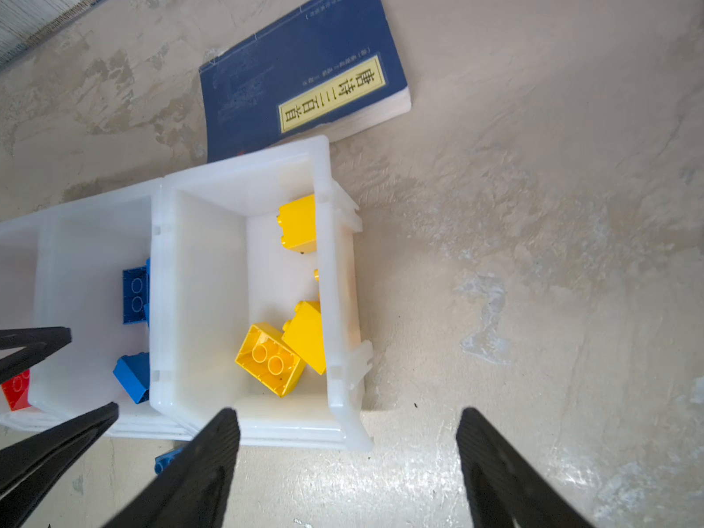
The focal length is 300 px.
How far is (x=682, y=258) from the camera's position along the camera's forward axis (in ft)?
0.590

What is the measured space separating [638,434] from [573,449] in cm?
3.6

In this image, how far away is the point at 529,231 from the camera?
20.5 cm

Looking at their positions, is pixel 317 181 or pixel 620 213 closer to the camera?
pixel 317 181

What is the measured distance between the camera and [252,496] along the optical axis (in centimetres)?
24.7

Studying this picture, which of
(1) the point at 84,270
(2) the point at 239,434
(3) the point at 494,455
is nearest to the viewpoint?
(3) the point at 494,455

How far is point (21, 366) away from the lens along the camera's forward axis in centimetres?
19.0

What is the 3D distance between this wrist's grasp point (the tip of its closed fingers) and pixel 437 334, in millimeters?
137

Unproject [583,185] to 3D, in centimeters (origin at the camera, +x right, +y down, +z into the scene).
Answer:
(15.3, -4.8, 19.8)

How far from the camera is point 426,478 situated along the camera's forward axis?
210mm

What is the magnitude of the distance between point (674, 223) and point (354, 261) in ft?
0.665

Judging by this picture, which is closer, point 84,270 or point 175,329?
point 175,329

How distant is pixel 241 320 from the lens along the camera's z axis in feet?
0.822

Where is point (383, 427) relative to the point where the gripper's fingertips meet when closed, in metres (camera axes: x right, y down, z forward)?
(0.025, 0.063, 0.126)

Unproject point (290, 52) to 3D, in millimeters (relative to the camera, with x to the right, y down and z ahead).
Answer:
(-56, -179, 266)

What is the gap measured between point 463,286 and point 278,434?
6.25 inches

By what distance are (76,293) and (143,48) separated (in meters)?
0.279

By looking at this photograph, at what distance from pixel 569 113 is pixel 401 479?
26.6cm

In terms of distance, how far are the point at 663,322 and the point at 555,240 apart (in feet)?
0.235

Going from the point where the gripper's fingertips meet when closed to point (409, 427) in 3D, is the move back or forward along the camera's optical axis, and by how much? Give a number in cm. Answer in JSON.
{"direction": "forward", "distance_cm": 12.1}

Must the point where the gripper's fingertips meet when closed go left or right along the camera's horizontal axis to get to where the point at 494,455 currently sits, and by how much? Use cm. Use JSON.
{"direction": "right", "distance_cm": 3.7}

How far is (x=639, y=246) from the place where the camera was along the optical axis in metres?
0.186

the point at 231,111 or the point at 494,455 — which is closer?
the point at 494,455

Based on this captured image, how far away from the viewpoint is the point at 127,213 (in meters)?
0.235

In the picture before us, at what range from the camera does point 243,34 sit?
0.299m

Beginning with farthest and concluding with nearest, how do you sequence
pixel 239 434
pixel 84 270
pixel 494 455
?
pixel 84 270 → pixel 239 434 → pixel 494 455

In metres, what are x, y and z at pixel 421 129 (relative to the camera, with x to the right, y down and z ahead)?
(0.055, -0.099, 0.234)
